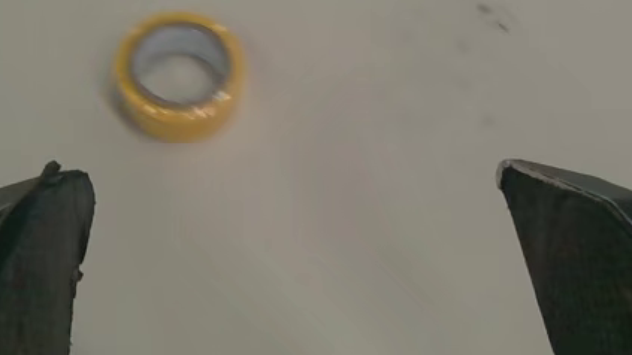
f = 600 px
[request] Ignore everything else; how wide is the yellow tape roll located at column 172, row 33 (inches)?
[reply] 1.8 inches
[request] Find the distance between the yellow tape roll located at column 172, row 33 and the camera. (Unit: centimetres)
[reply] 22.5 centimetres
